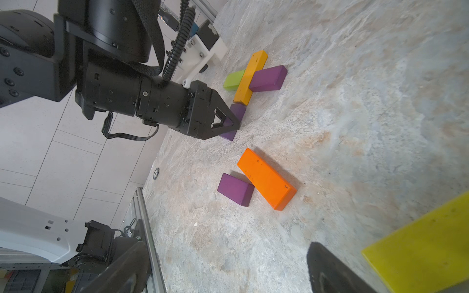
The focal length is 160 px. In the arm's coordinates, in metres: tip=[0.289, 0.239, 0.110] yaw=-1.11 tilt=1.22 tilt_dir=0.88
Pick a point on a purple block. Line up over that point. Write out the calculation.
Purple block: at (233, 187)
Spot straight below the gripper: (307, 257)
Offset right in the picture ≈ -0.080 m
Offset up in the picture ≈ 0.082 m
Picture right, in the arm's axes = (cos(yaw), sin(yaw)) = (cos(-1.11), sin(-1.11)) = (0.445, -0.896)
Picture up, in the arm's axes = (-sin(yaw), cos(yaw)) = (0.896, 0.445)
Move = offset right × picture right + offset up × picture up = -0.080 × (0.445, -0.896) + 0.082 × (0.896, 0.445) = (0.038, 0.108) m
Goal = tip + move = (0.289, 0.239) + (0.038, 0.108) = (0.327, 0.347) m
Distance to move = √(0.038² + 0.108²) = 0.114 m
Lined up before moving (within 0.02 m)? 0.114 ≥ 0.02, so no
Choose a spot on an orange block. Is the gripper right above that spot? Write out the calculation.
Orange block: at (276, 189)
Spot straight below the gripper: (307, 257)
Offset right in the picture ≈ -0.013 m
Offset up in the picture ≈ 0.060 m
Picture right, in the arm's axes = (cos(yaw), sin(yaw)) = (cos(-1.11), sin(-1.11)) = (0.445, -0.896)
Picture up, in the arm's axes = (-sin(yaw), cos(yaw)) = (0.896, 0.445)
Move = offset right × picture right + offset up × picture up = -0.013 × (0.445, -0.896) + 0.060 × (0.896, 0.445) = (0.048, 0.038) m
Goal = tip + move = (0.289, 0.239) + (0.048, 0.038) = (0.337, 0.277) m
Distance to move = √(0.048² + 0.038²) = 0.061 m
Lined up (within 0.02 m)? 0.061 ≥ 0.02, so no
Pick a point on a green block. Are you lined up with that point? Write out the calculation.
Green block: at (233, 78)
Spot straight below the gripper: (307, 257)
Offset right in the picture ≈ -0.067 m
Offset up in the picture ≈ 0.299 m
Picture right, in the arm's axes = (cos(yaw), sin(yaw)) = (cos(-1.11), sin(-1.11)) = (0.445, -0.896)
Picture up, in the arm's axes = (-sin(yaw), cos(yaw)) = (0.896, 0.445)
Move = offset right × picture right + offset up × picture up = -0.067 × (0.445, -0.896) + 0.299 × (0.896, 0.445) = (0.238, 0.193) m
Goal = tip + move = (0.289, 0.239) + (0.238, 0.193) = (0.527, 0.432) m
Distance to move = √(0.238² + 0.193²) = 0.306 m
Lined up (within 0.02 m)? 0.306 ≥ 0.02, so no
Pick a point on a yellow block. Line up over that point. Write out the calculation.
Yellow block: at (258, 60)
Spot straight below the gripper: (307, 257)
Offset right in the picture ≈ -0.005 m
Offset up in the picture ≈ 0.280 m
Picture right, in the arm's axes = (cos(yaw), sin(yaw)) = (cos(-1.11), sin(-1.11)) = (0.445, -0.896)
Picture up, in the arm's axes = (-sin(yaw), cos(yaw)) = (0.896, 0.445)
Move = offset right × picture right + offset up × picture up = -0.005 × (0.445, -0.896) + 0.280 × (0.896, 0.445) = (0.249, 0.129) m
Goal = tip + move = (0.289, 0.239) + (0.249, 0.129) = (0.538, 0.368) m
Distance to move = √(0.249² + 0.129²) = 0.280 m
Lined up before moving (within 0.02 m)? 0.280 ≥ 0.02, so no
